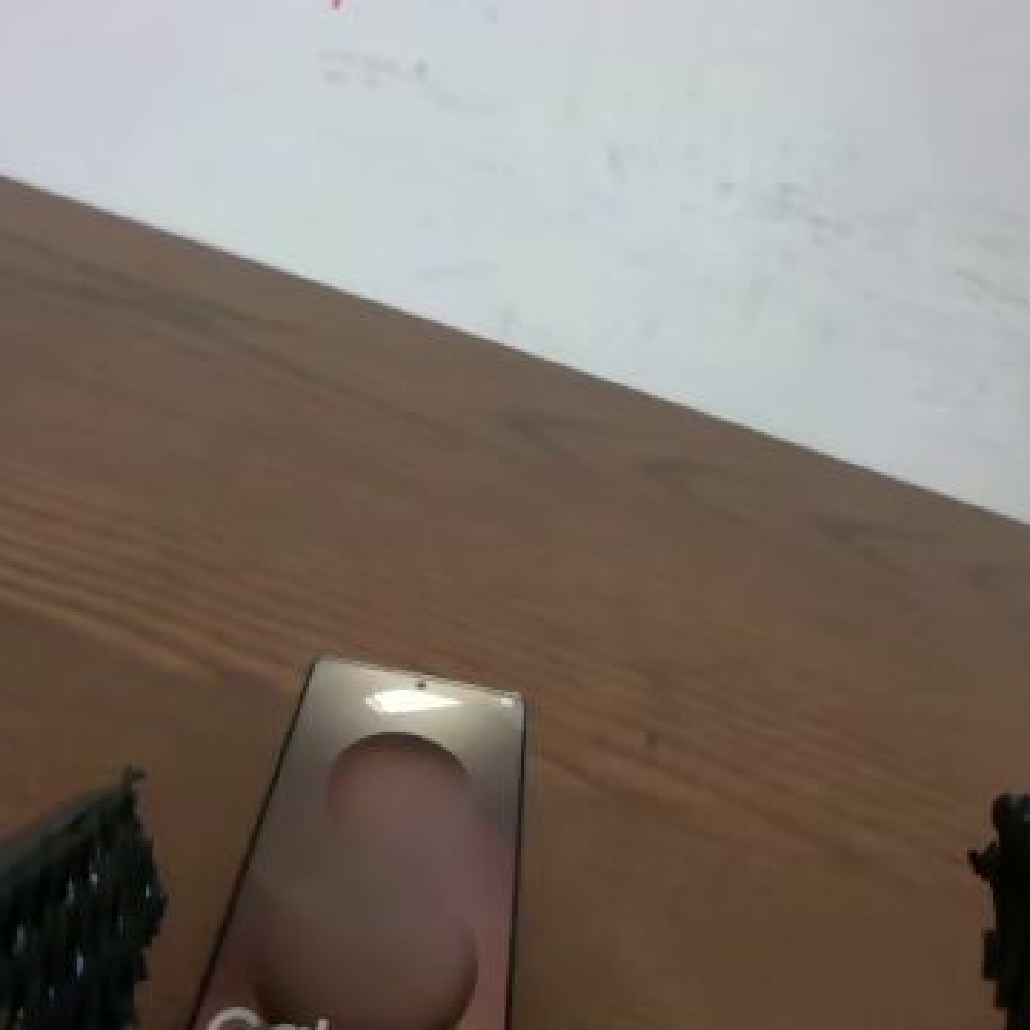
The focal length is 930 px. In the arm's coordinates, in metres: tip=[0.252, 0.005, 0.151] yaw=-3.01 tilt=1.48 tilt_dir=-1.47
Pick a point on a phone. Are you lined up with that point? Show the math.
Phone: at (364, 945)
Spot straight below the gripper: below the image
Error right in the image ≈ -0.011 m
Error up in the image ≈ 0.085 m
Image right, in the arm's axes = (cos(yaw), sin(yaw)) = (cos(-3.01), sin(-3.01)) = (-0.991, -0.131)
Image up, in the arm's axes = (-sin(yaw), cos(yaw)) = (0.131, -0.991)
Move = error right × image right + error up × image up = -0.011 × (-0.991, -0.131) + 0.085 × (0.131, -0.991) = (0.022, -0.083) m
Target = tip + move = (0.252, 0.005) + (0.022, -0.083) = (0.274, -0.078) m
Distance to move = √(0.022² + (-0.083)²) = 0.086 m
Lined up (within 0.02 m)? 0.086 ≥ 0.02, so no
